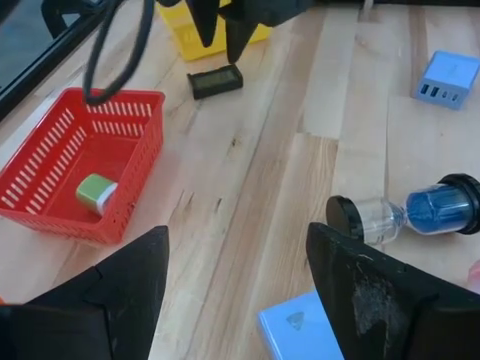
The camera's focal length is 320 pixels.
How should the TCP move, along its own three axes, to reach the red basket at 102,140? 133 mm to the left; 23 mm down; 258 mm forward
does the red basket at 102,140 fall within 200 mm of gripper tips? no
